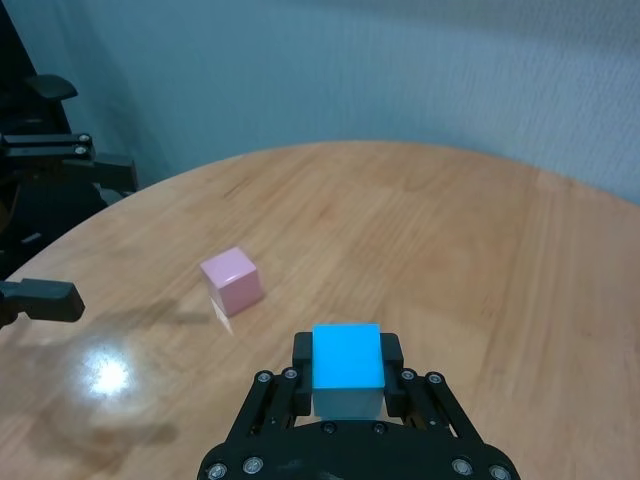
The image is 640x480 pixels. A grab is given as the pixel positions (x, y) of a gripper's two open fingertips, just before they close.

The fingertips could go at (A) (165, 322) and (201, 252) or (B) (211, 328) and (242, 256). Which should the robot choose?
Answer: B

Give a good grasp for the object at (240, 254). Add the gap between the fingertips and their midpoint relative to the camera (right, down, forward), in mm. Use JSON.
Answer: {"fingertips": [[200, 307], [264, 272]], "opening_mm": 53, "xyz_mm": [-63, 34, 289]}

